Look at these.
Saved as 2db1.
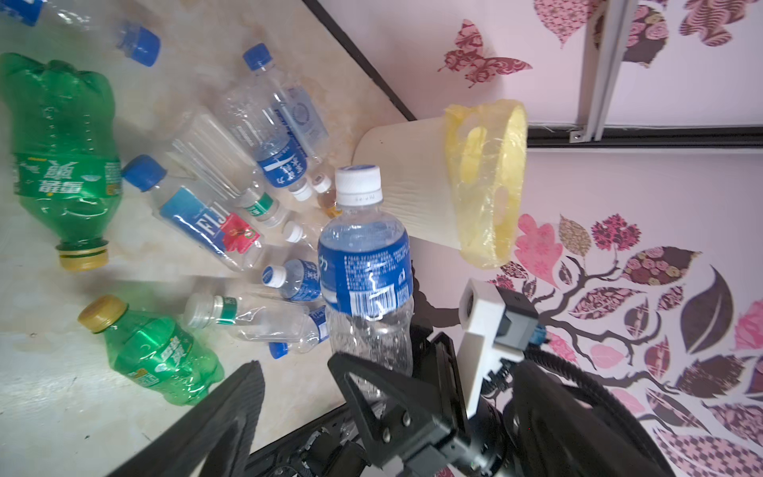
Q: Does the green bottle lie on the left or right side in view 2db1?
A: left
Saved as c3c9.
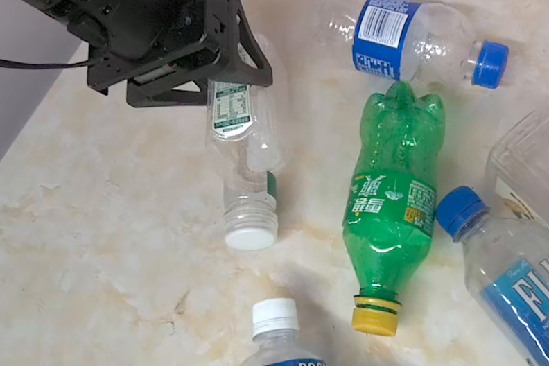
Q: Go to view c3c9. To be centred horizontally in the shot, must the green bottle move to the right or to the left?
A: left
